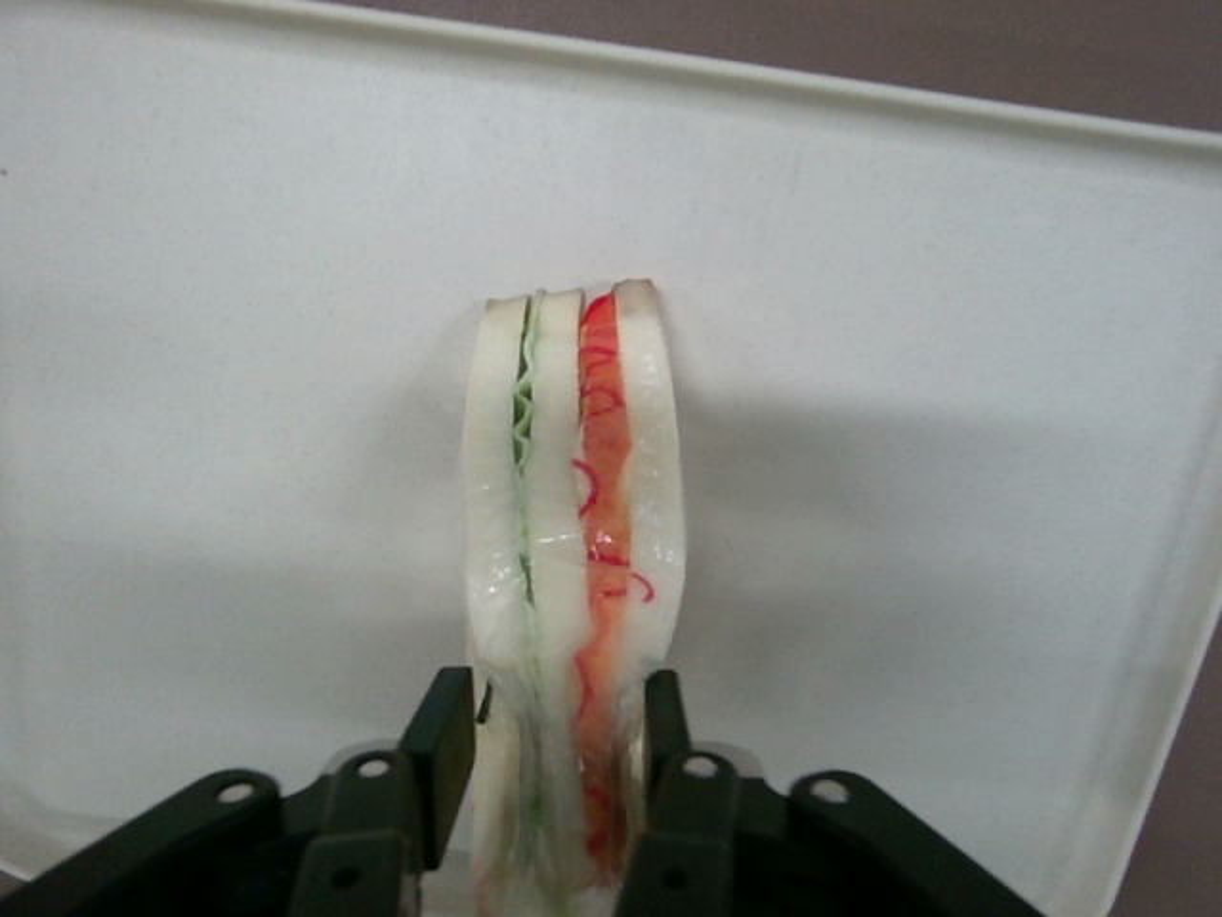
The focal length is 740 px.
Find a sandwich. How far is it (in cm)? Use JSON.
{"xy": [569, 572], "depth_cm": 15.8}
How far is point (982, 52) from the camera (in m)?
0.19
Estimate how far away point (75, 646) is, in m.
0.23
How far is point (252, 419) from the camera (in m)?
0.21
